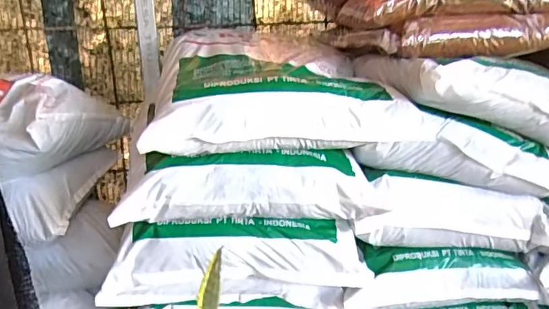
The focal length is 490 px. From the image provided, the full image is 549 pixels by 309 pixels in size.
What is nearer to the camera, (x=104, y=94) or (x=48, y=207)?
(x=48, y=207)

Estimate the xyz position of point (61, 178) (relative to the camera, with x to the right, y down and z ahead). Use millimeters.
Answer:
(-348, 39, 796)

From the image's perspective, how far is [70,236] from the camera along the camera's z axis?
790mm

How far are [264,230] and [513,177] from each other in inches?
14.31

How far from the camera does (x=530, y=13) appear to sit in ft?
2.424

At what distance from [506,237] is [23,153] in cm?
71.5

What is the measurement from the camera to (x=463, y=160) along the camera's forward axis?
689 mm

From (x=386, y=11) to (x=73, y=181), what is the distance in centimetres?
56.8

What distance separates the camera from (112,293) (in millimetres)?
648

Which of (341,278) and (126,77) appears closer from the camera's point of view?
(341,278)

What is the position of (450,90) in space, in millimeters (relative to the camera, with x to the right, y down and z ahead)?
(223, -82, 619)

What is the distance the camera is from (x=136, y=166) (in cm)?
64.3

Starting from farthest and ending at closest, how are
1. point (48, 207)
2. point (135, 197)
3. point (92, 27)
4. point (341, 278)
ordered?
point (92, 27) → point (48, 207) → point (341, 278) → point (135, 197)

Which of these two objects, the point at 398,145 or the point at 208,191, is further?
the point at 398,145

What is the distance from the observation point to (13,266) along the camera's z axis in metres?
0.690

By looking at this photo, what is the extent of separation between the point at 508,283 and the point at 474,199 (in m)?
0.154

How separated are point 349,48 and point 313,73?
0.177m

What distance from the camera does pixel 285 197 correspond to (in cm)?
62.6

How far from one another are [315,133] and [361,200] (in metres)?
0.110

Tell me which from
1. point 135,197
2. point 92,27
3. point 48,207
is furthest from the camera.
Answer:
point 92,27

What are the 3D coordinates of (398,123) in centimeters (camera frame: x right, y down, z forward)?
(15.8, -3.9, 62.2)

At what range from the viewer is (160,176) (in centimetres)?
60.6

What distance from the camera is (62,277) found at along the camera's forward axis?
0.791 metres
